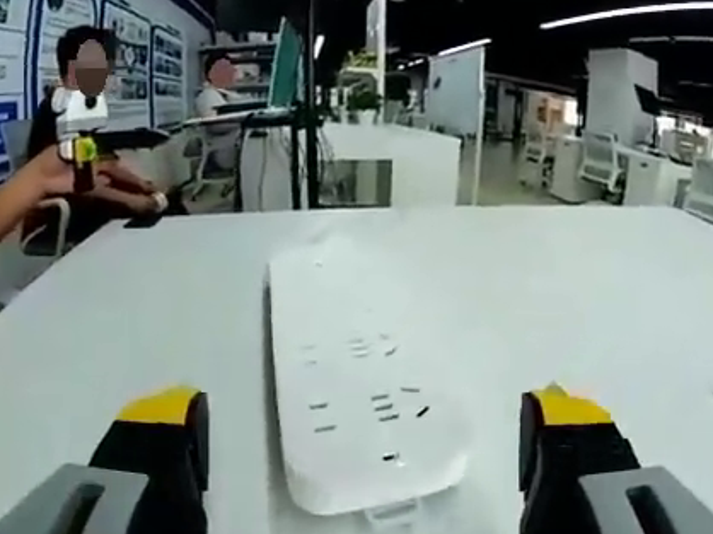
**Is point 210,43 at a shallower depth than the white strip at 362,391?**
No.

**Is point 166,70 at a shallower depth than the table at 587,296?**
No.

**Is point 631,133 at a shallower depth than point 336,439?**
No.

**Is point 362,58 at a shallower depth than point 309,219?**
No.

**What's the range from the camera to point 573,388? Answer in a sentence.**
The depth of point 573,388 is 18.6 centimeters.

